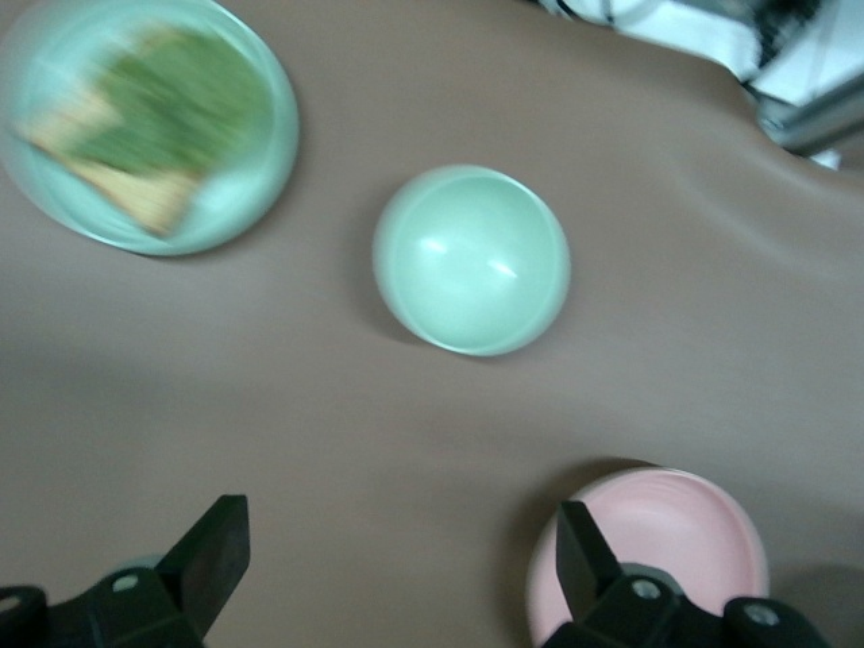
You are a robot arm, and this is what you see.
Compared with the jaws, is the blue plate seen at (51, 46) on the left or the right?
It's left for the blue plate seen at (51, 46).
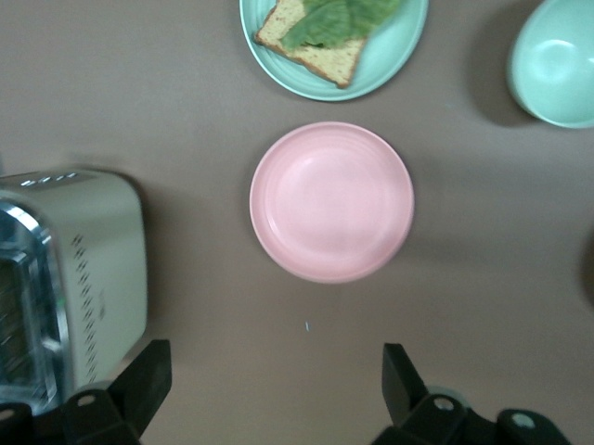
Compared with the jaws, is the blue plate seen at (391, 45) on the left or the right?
It's right for the blue plate seen at (391, 45).
